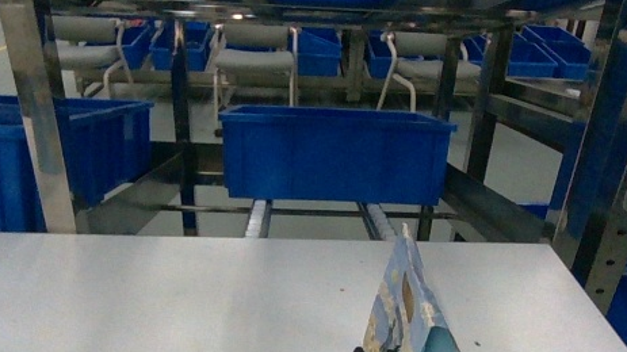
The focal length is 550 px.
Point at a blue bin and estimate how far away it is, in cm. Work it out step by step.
Location: (301, 153)
Edge pixels: (224, 150), (446, 158)
Span in the image = √((446 - 224)² + (158 - 150)²) = 222 px
Physical span ≈ 43.9 cm
Depth = focal length × physical span / span in the image = 550 × 43.9 / 222 = 108.8 cm
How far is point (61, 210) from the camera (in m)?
0.663
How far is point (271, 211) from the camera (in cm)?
109.6
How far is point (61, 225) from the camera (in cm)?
67.2
